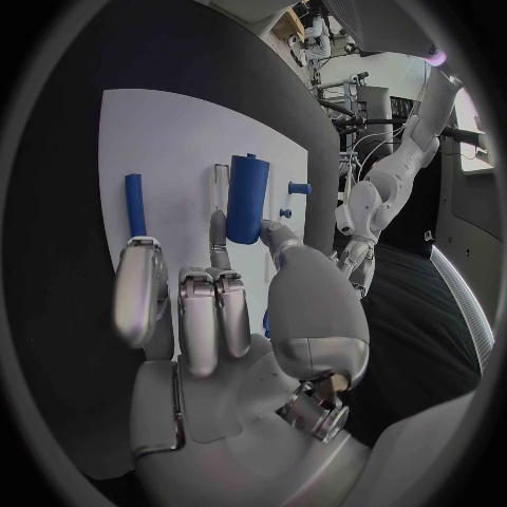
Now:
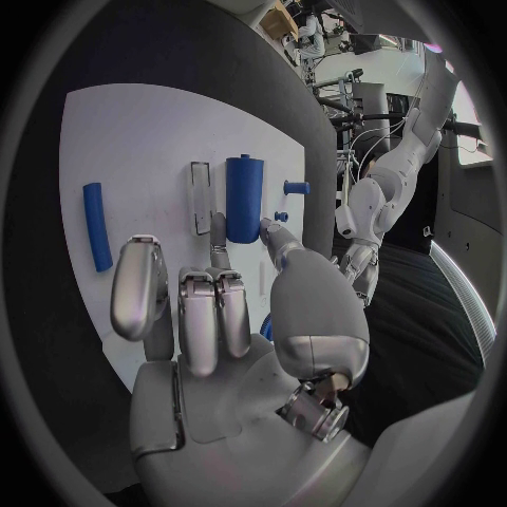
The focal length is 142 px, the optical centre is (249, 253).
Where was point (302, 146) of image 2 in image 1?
[306, 150]
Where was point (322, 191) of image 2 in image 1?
[324, 192]
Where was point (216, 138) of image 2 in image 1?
[232, 144]
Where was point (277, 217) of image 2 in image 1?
[281, 213]
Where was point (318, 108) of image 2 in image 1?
[322, 113]
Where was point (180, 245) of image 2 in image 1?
[201, 232]
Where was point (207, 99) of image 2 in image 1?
[226, 109]
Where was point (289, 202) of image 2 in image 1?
[293, 201]
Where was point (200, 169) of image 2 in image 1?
[221, 170]
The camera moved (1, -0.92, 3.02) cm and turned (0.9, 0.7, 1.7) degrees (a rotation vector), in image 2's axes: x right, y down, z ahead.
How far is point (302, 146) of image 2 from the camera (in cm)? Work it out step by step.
Same point in image 1: (306, 150)
Lens distortion: too large to triangulate
Depth ~ 27.6 cm
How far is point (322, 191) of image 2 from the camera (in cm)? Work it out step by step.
Same point in image 1: (324, 192)
Lens distortion: too large to triangulate
Depth ~ 41.3 cm
